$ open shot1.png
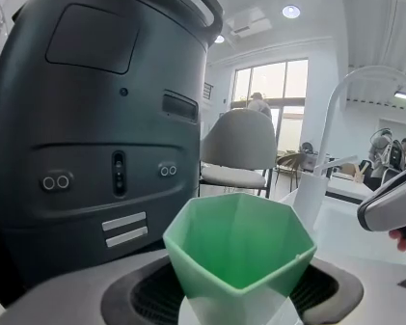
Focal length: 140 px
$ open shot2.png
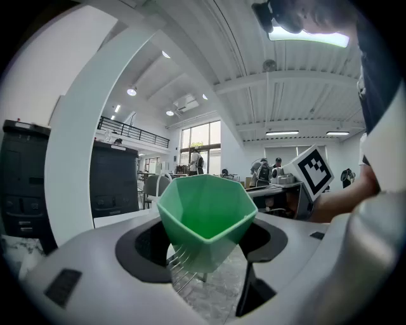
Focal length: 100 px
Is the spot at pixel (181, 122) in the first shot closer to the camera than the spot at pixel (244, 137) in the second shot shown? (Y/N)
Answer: Y
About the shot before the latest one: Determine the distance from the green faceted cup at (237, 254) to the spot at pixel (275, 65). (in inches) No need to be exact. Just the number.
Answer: 249
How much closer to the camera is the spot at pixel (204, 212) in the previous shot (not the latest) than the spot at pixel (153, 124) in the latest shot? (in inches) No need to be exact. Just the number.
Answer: 234
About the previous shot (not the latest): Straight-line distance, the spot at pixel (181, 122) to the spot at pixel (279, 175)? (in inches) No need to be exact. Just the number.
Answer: 113
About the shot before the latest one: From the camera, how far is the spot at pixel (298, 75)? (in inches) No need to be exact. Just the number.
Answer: 154
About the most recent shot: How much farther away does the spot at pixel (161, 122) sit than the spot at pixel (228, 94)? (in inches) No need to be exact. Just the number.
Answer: 177
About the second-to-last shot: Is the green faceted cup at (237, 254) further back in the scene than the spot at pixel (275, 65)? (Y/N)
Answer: N
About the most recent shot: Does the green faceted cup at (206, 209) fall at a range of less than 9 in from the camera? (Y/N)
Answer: Y
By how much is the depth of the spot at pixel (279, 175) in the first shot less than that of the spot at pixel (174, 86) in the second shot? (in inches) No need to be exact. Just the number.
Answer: 48
